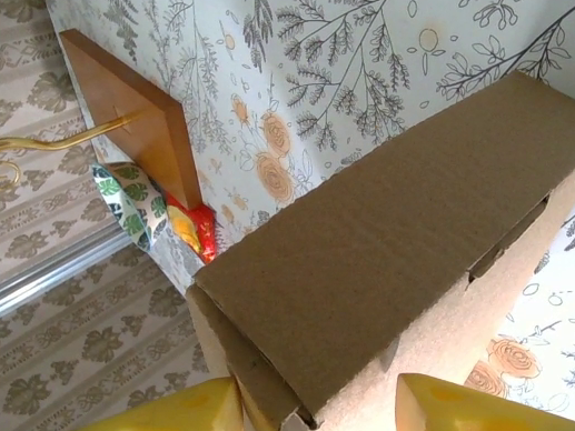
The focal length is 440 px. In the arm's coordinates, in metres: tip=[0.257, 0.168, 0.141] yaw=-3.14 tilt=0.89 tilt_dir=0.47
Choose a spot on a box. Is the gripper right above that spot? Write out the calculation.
Box: at (393, 270)
Going straight down, the gripper lands at: (321, 397)
Offset right in the image: about -0.004 m
Offset up in the image: about 0.017 m
Image right, in the arm's axes = (cos(yaw), sin(yaw)) = (cos(-3.14), sin(-3.14)) = (-1.000, -0.002)
Image up, in the arm's axes = (-sin(yaw), cos(yaw)) = (0.002, -1.000)
Move = offset right * image right + offset up * image up = -0.004 * (-1.000, -0.002) + 0.017 * (0.002, -1.000) = (0.004, -0.017) m
Target = tip + move = (0.257, 0.168) + (0.004, -0.017) = (0.261, 0.151) m
Length of the move = sqrt(0.004^2 + (-0.017)^2) = 0.017 m
Lined up (within 0.02 m)? 0.017 < 0.02, so yes
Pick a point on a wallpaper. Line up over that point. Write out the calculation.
Wallpaper: at (296, 66)
Going straight down, the gripper lands at: (321, 397)
Offset right in the image: about -0.152 m
Offset up in the image: about -0.017 m (measured in the arm's xy plane; from this camera angle, the point appears above the landing spot)
Image right, in the arm's axes = (cos(yaw), sin(yaw)) = (cos(-3.14), sin(-3.14)) = (-1.000, -0.002)
Image up, in the arm's axes = (-sin(yaw), cos(yaw)) = (0.002, -1.000)
Move = offset right * image right + offset up * image up = -0.152 * (-1.000, -0.002) + (-0.017) * (0.002, -1.000) = (0.152, 0.017) m
Target = tip + move = (0.257, 0.168) + (0.152, 0.017) = (0.409, 0.185) m
Length of the move = sqrt(0.152^2 + 0.017^2) = 0.153 m
Lined up already (within 0.02 m)? 0.153 >= 0.02, so no
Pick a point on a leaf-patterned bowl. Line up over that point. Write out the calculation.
Leaf-patterned bowl: at (130, 193)
Going straight down, the gripper lands at: (321, 397)
Offset right in the image: about -0.371 m
Offset up in the image: about -0.211 m (measured in the arm's xy plane; from this camera angle, the point appears above the landing spot)
Image right, in the arm's axes = (cos(yaw), sin(yaw)) = (cos(-3.14), sin(-3.14)) = (-1.000, -0.002)
Image up, in the arm's axes = (-sin(yaw), cos(yaw)) = (0.002, -1.000)
Move = offset right * image right + offset up * image up = -0.371 * (-1.000, -0.002) + (-0.211) * (0.002, -1.000) = (0.371, 0.212) m
Target = tip + move = (0.257, 0.168) + (0.371, 0.212) = (0.628, 0.380) m
Length of the move = sqrt(0.371^2 + 0.212^2) = 0.427 m
Lined up already (within 0.02 m)? 0.427 >= 0.02, so no
